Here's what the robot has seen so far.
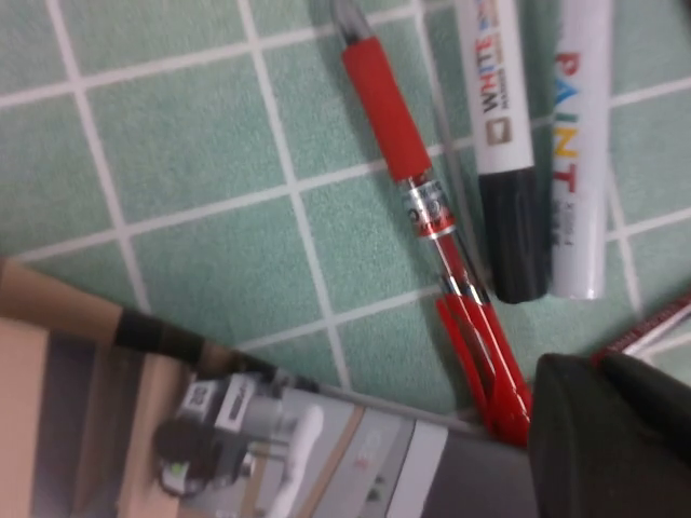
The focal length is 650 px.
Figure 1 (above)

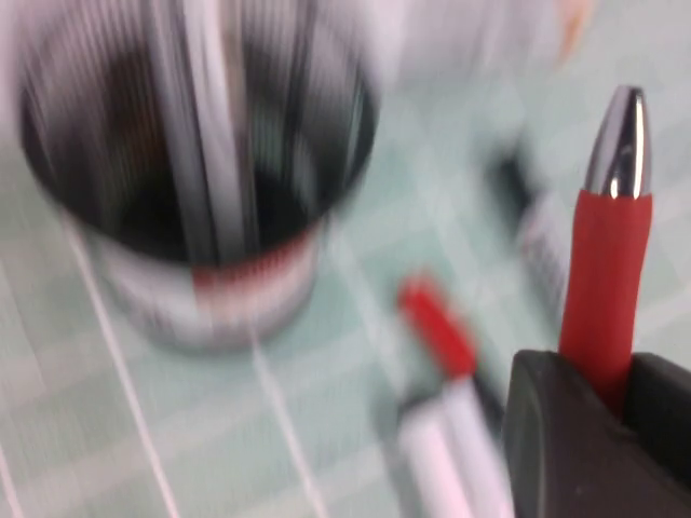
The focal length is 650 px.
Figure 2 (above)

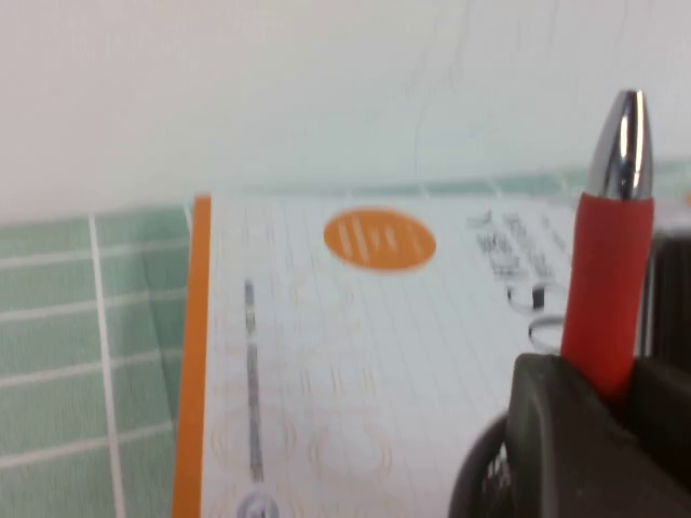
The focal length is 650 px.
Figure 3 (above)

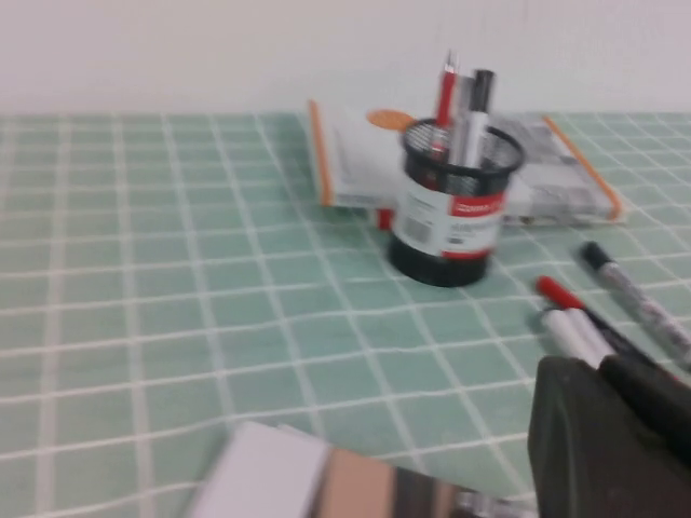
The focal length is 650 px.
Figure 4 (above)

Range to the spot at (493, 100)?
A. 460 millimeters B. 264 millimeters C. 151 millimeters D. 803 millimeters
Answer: D
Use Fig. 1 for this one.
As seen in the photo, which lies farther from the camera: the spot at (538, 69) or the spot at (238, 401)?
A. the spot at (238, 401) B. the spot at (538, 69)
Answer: B
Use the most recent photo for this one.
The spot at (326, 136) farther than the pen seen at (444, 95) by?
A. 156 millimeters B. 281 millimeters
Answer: A
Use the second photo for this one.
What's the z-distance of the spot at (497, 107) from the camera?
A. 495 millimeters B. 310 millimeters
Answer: B
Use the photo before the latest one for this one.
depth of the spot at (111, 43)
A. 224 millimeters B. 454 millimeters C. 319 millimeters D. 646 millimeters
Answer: C
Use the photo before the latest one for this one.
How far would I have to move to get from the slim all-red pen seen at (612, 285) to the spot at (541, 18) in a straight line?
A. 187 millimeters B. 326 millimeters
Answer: B
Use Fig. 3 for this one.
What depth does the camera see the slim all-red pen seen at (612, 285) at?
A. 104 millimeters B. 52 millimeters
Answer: A
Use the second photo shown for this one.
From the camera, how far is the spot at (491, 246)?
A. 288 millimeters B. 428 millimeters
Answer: A
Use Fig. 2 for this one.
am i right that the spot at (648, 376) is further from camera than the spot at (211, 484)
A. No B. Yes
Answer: A
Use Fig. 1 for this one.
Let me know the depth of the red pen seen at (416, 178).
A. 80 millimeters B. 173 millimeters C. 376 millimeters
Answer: B
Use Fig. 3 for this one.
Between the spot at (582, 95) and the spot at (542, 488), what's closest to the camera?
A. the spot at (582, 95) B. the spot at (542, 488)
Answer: B
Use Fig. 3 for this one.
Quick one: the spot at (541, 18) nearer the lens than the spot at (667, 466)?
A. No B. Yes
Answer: A
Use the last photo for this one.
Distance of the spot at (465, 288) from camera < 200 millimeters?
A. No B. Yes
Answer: A
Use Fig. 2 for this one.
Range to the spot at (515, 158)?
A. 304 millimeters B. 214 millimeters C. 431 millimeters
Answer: A
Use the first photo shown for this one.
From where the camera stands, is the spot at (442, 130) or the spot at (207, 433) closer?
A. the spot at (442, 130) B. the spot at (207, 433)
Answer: B
